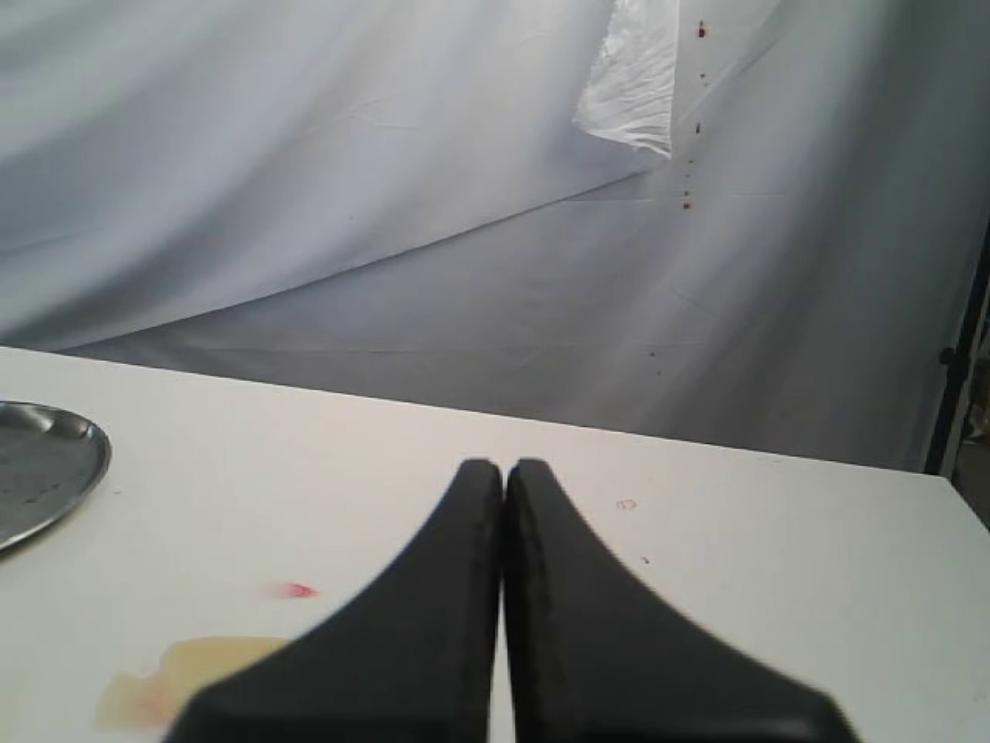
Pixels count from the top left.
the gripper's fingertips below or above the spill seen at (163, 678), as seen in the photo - Above
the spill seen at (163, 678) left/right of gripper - Left
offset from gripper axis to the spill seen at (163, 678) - Left by 14.9 cm, down by 19.2 cm
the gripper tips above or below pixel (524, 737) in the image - Above
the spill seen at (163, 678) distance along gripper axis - 17.5 cm
